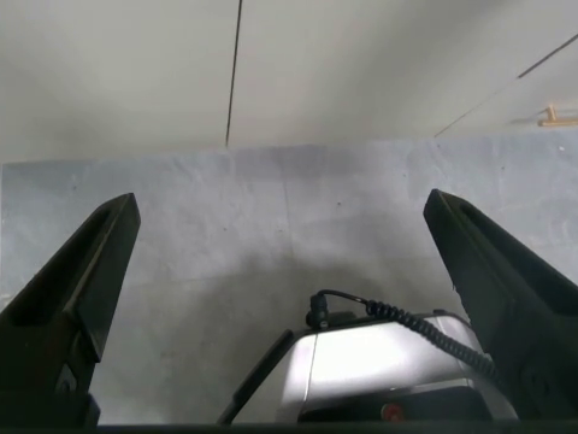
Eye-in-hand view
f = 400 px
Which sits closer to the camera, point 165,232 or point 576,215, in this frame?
Point 165,232
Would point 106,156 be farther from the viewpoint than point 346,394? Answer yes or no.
Yes
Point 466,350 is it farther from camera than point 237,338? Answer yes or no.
No
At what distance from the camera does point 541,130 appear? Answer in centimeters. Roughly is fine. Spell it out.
Ninety-four centimetres
